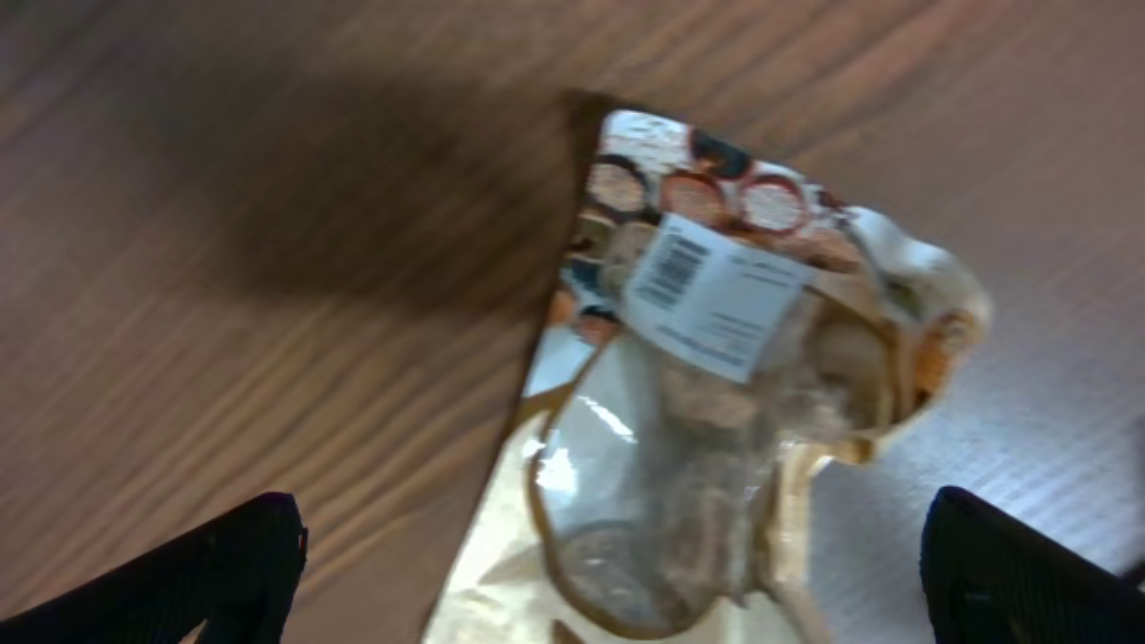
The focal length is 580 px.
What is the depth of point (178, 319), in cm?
21.4
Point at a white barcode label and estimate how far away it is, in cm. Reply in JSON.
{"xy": [711, 299], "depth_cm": 17.8}
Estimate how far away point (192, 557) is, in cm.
7.2
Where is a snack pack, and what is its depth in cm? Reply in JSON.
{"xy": [718, 374], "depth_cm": 16.9}
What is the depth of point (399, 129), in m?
0.200
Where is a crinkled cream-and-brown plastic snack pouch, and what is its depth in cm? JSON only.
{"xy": [718, 430], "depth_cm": 17.3}
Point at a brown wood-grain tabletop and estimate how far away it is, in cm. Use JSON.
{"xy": [269, 412], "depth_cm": 21.5}
